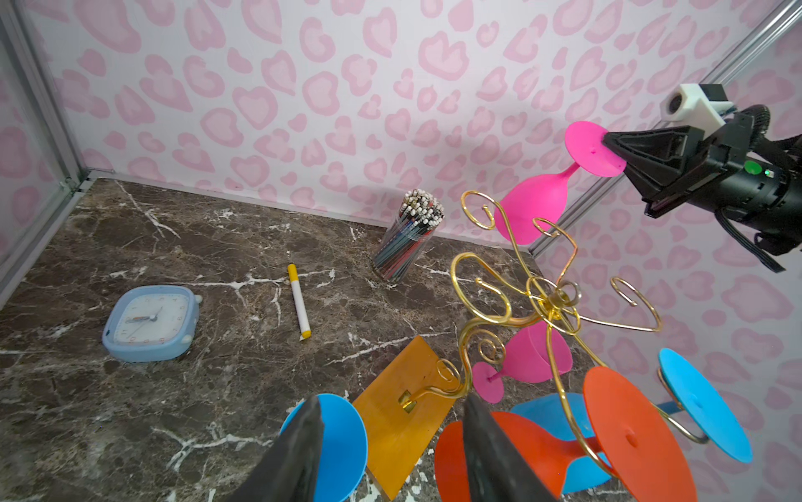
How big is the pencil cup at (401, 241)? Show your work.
Physical span ≈ 19.9 cm
Endpoints: (379, 276), (431, 195)
Apparent span = √((431 − 379)² + (276 − 195)²) = 96 px
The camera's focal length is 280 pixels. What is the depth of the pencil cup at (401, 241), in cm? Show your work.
Depth = focal length × physical span / apparent span = 280 × 19.9 / 96 = 58.0 cm
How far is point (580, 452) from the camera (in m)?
0.193
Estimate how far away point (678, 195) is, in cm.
30.9
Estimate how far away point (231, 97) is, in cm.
49.3
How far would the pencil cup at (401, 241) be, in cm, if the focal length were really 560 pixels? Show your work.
Depth = focal length × physical span / apparent span = 560 × 19.9 / 96 = 116.1 cm
